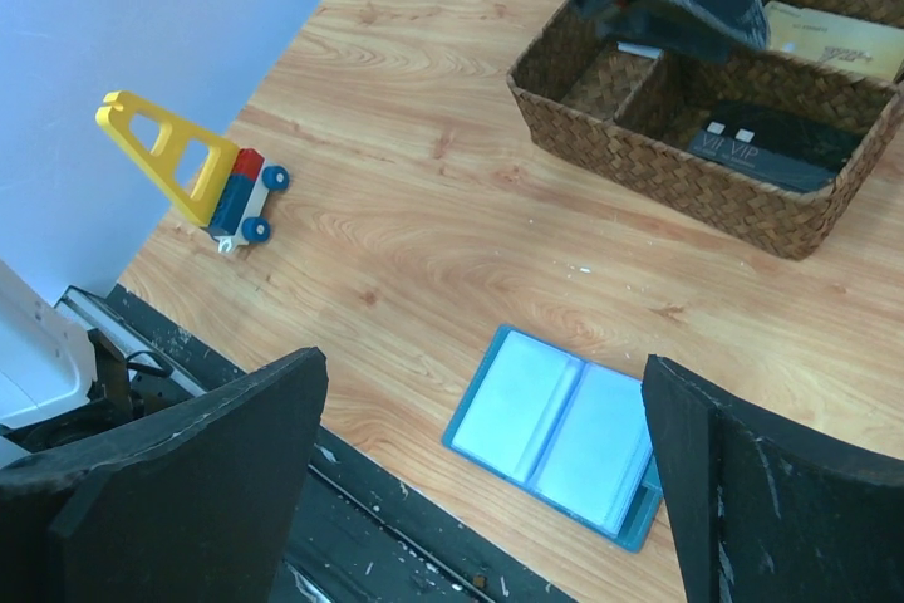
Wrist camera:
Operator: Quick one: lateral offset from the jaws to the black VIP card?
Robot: 20.1 centimetres to the right.
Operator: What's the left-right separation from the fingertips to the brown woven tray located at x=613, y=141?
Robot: 8.5 centimetres to the right.
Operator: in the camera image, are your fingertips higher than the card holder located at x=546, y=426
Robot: Yes.
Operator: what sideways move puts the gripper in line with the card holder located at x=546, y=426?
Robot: 3.6 centimetres to the right.
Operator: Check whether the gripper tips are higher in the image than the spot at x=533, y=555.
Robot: Yes.
